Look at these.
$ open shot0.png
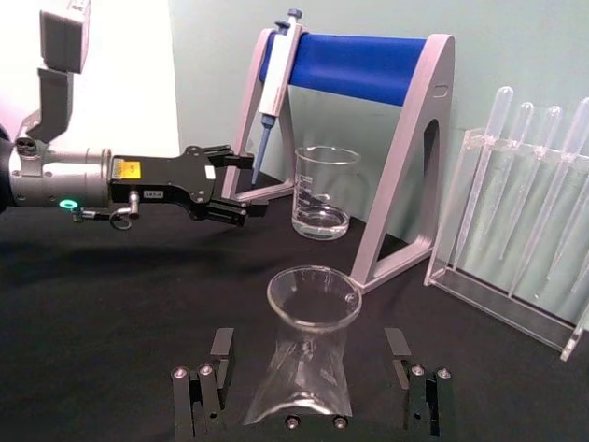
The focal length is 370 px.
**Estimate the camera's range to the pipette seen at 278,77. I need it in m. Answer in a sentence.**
The distance from the camera to the pipette seen at 278,77 comes out to 0.489 meters.

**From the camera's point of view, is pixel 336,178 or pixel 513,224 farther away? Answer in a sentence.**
Of the pair pixel 513,224 and pixel 336,178, the one farther out is pixel 336,178.

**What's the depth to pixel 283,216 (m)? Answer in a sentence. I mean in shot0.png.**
Along the camera's viewing axis, pixel 283,216 is 0.590 meters out.

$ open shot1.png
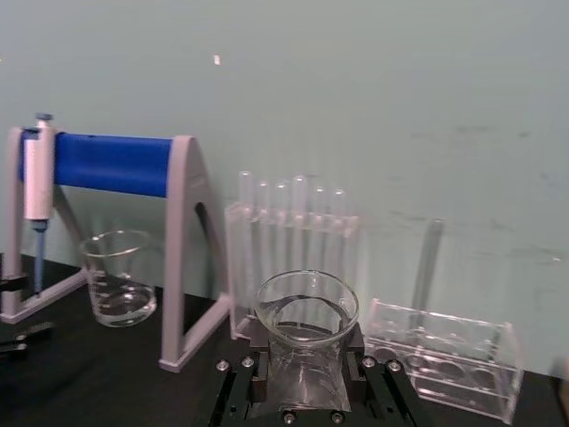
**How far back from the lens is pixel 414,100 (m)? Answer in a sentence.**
The range from the camera to pixel 414,100 is 0.396 meters.

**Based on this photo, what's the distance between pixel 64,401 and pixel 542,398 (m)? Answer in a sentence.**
Measured in 3D, the distance from pixel 64,401 to pixel 542,398 is 0.526 meters.

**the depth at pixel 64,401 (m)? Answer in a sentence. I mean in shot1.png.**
From where the picture was taken, pixel 64,401 is about 0.401 meters away.

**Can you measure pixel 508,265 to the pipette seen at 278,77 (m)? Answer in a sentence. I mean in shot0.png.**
Measured point to point, pixel 508,265 and the pipette seen at 278,77 are 0.375 meters apart.

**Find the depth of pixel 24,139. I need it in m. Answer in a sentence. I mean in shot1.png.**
Pixel 24,139 has a depth from the camera of 0.499 meters.

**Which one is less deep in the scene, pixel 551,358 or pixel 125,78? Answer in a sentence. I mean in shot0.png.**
Out of pixel 551,358 and pixel 125,78, closest to the camera is pixel 551,358.

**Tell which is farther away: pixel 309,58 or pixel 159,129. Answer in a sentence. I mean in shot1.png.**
Checking pixel 309,58 against pixel 159,129, the farther from the camera turns out to be pixel 159,129.

